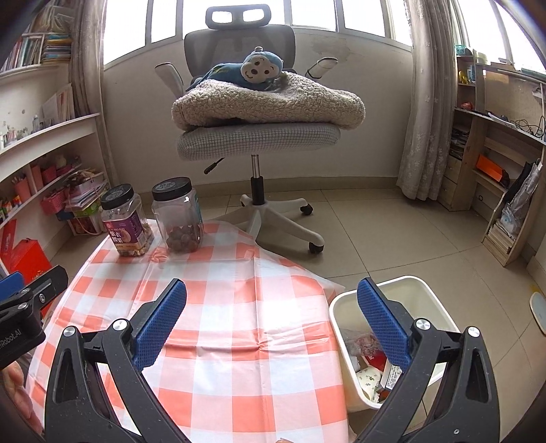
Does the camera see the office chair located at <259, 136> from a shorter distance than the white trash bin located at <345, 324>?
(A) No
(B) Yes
A
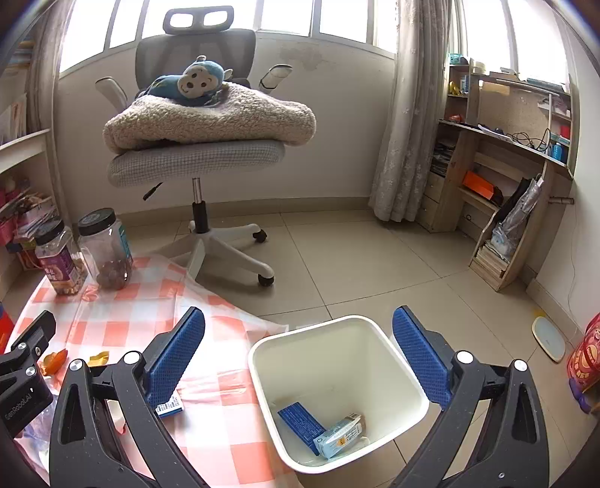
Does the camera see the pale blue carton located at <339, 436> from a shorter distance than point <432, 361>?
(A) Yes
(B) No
B
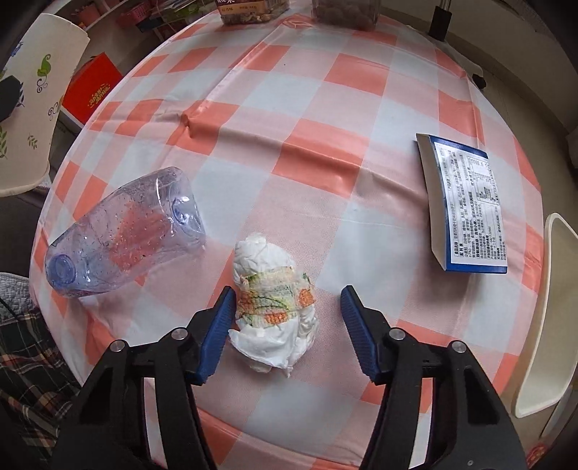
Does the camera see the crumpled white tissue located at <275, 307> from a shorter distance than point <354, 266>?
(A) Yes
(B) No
A
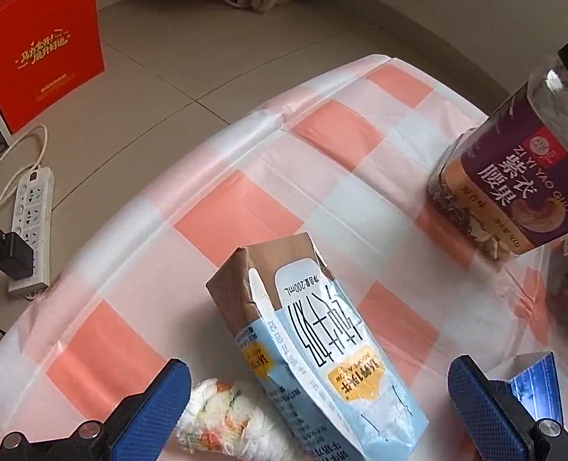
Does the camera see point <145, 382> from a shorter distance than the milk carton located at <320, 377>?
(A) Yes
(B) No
B
